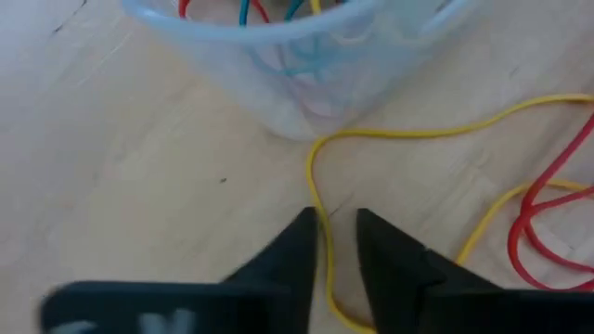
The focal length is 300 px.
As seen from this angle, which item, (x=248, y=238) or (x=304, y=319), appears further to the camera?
(x=248, y=238)

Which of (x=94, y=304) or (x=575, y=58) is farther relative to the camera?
(x=575, y=58)

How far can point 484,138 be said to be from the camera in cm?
10.4

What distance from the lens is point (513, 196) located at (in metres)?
0.100

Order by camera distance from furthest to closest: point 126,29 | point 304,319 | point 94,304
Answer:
1. point 126,29
2. point 304,319
3. point 94,304

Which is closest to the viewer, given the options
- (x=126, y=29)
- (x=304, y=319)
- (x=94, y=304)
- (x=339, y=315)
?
(x=94, y=304)

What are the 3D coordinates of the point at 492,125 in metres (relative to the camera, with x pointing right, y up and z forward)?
(0.068, 0.016, 0.104)

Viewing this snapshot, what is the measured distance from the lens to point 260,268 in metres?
0.063

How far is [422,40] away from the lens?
106 mm

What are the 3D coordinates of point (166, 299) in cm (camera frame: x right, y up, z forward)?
(-1.6, -1.5, 3.5)

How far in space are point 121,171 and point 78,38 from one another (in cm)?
6.0

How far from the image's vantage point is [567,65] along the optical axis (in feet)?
0.347

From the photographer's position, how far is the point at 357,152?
0.107 meters

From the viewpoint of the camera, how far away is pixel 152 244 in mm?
107

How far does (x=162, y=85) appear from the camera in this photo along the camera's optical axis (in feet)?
0.380

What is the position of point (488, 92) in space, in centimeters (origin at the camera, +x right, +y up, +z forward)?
(6.7, 2.8, 10.6)

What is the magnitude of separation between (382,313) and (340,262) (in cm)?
2.6

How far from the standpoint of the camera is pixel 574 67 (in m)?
0.105

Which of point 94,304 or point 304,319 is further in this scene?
point 304,319

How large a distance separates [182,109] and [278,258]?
2.94 inches

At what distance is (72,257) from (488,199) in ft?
0.487

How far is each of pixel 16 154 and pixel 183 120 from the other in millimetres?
68

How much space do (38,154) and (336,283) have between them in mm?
123
